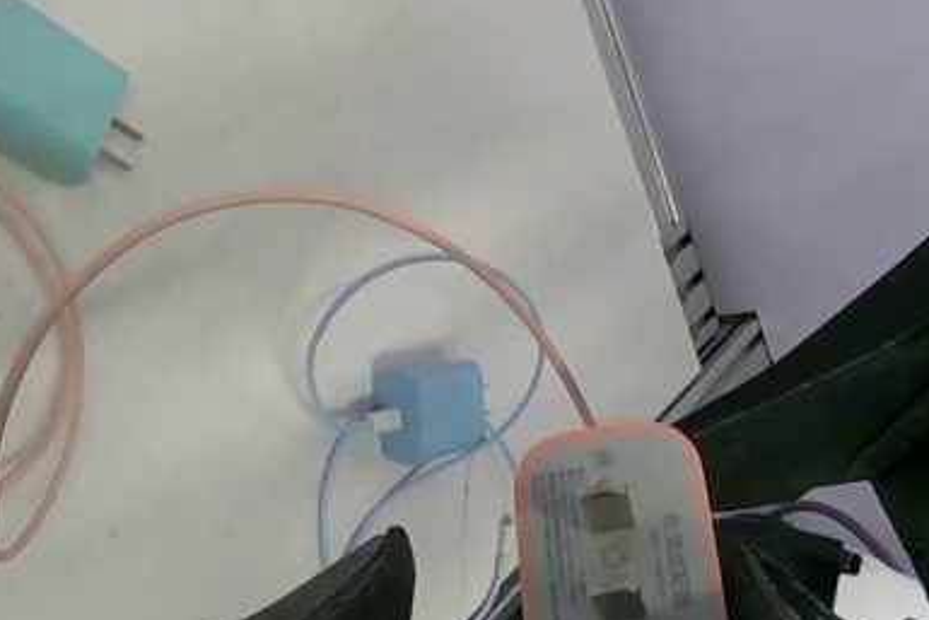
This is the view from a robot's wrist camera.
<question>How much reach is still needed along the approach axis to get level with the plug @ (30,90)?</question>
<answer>19 centimetres</answer>
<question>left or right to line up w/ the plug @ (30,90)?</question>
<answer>left</answer>
